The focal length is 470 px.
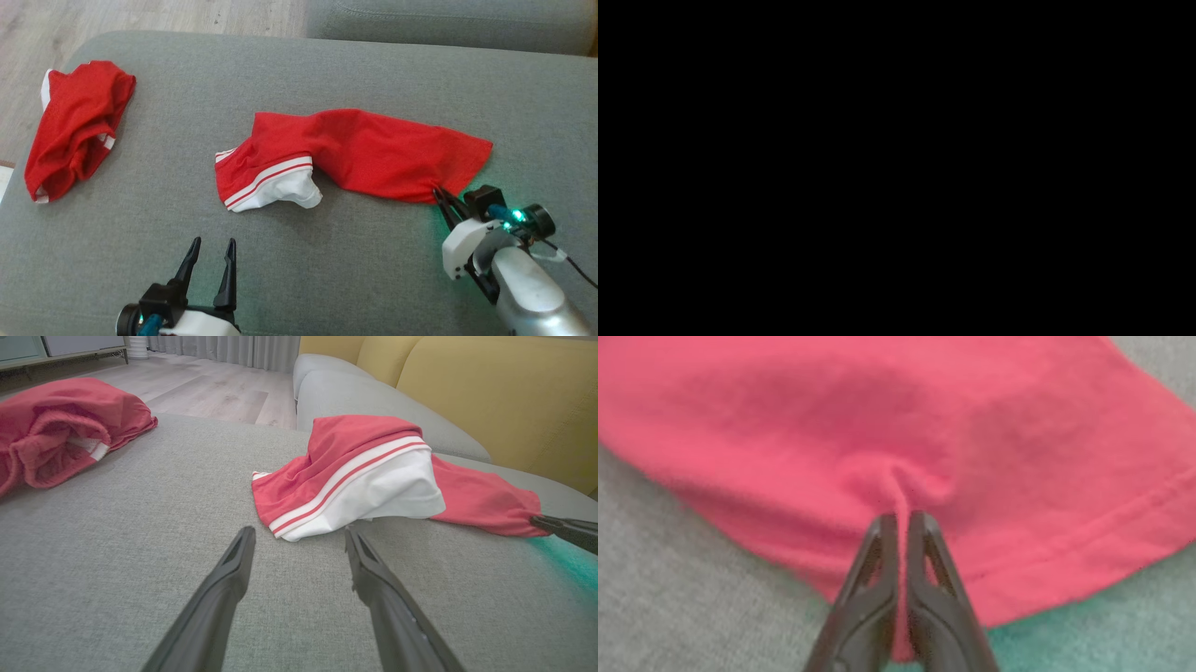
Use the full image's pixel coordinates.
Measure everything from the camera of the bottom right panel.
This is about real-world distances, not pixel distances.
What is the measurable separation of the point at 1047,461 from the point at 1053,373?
2.7 cm

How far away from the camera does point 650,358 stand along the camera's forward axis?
12.8cm

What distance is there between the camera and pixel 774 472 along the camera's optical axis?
0.381 feet

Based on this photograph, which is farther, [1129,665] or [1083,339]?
[1083,339]

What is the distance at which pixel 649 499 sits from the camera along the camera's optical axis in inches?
4.76

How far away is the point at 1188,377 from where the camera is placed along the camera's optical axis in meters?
0.175

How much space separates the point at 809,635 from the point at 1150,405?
0.116 m

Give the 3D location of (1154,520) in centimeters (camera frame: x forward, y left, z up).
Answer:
(12.3, -6.9, -0.4)

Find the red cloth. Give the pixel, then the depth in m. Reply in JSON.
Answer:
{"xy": [820, 368], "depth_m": 0.119}

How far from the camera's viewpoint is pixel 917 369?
0.120 metres

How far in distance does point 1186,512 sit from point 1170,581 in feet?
0.064

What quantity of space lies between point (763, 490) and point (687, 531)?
24 mm

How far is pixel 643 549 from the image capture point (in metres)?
0.114

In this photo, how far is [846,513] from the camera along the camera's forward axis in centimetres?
11.0

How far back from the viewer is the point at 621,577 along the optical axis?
0.361 feet

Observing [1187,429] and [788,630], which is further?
[1187,429]

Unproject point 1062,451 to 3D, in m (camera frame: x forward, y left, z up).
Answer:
(0.125, -0.045, 0.015)
